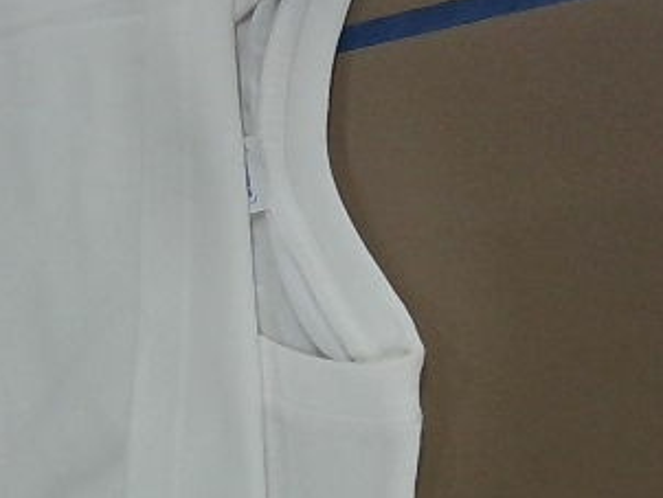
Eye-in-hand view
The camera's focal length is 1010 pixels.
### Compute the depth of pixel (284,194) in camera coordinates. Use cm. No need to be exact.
39 cm

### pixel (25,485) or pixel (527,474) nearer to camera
pixel (527,474)

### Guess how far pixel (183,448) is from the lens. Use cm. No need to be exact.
39 cm

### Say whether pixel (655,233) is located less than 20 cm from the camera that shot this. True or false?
false

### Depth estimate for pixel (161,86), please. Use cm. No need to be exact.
40 cm

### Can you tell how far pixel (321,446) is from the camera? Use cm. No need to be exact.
38 cm

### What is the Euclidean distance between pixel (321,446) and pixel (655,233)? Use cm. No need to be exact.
14 cm

